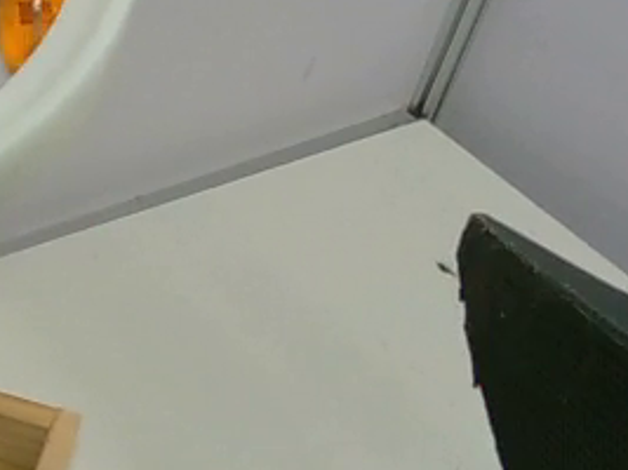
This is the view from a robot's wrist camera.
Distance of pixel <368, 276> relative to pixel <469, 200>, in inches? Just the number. 7.2
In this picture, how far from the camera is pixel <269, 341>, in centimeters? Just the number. 73.2
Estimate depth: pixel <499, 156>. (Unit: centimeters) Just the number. 104.8
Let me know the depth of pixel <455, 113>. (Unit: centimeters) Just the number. 107.4
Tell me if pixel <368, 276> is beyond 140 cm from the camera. no
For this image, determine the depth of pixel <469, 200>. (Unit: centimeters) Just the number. 95.3
